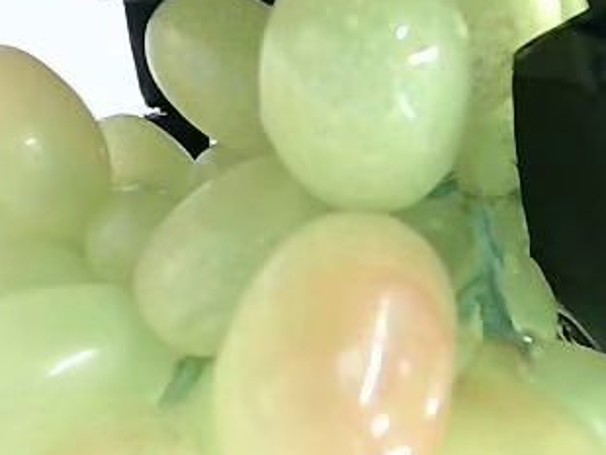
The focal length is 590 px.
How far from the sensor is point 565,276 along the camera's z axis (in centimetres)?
7.6

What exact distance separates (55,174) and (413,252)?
0.050 meters

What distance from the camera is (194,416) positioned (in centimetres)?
7.3

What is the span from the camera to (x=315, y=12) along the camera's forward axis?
5.9cm

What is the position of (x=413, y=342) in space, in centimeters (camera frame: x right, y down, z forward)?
(1.1, 1.1, 5.7)

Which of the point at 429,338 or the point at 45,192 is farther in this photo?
the point at 45,192

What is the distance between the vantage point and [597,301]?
2.92 inches

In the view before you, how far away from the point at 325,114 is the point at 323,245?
0.014 meters

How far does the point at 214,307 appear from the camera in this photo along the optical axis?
0.236 feet

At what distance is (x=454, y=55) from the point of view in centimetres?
6.2

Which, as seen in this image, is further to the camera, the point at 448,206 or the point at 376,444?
the point at 448,206

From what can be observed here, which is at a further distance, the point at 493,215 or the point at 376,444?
the point at 493,215

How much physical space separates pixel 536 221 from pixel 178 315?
0.153 ft

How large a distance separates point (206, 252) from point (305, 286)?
0.057ft

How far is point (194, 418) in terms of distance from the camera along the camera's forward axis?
73 mm

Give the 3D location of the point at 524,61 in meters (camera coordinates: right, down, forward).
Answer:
(0.025, -0.019, 0.066)

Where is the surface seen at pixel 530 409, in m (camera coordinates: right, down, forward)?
(0.023, 0.018, 0.063)

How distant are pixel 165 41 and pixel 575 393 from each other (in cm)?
6.6

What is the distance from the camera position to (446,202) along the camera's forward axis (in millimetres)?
80

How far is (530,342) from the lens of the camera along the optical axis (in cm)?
7.0
